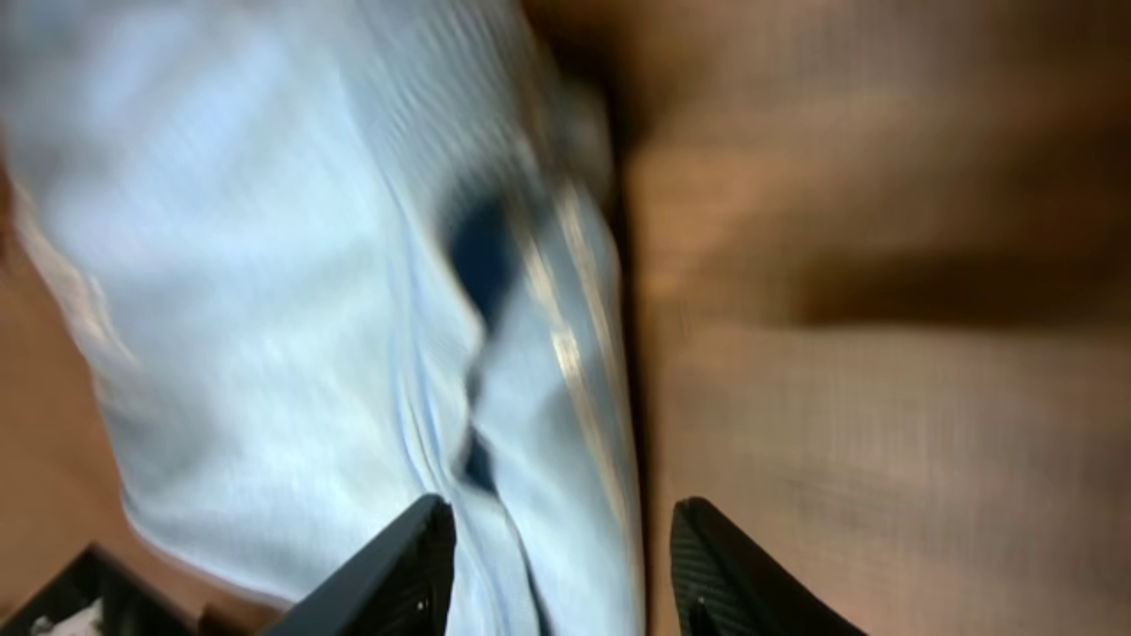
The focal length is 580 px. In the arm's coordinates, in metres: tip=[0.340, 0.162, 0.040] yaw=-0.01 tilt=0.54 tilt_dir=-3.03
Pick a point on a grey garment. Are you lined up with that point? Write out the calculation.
Grey garment: pixel (311, 168)
Going straight down, the gripper lands at: (670, 380)
Offset right in the picture: about -0.079 m
Offset up in the picture: about 0.043 m
Picture right, in the arm's axes = (cos(yaw), sin(yaw)) = (cos(-0.01), sin(-0.01)) = (1.000, -0.010)
Picture up, in the arm's axes = (-sin(yaw), cos(yaw)) = (0.010, 1.000)
Move = offset right * picture right + offset up * picture up = -0.079 * (1.000, -0.010) + 0.043 * (0.010, 1.000) = (-0.079, 0.044) m
Target = tip + move = (0.340, 0.162) + (-0.079, 0.044) = (0.261, 0.206) m
Distance to move = sqrt((-0.079)^2 + 0.044^2) = 0.090 m
Lined up (within 0.02 m)? 0.090 >= 0.02, so no
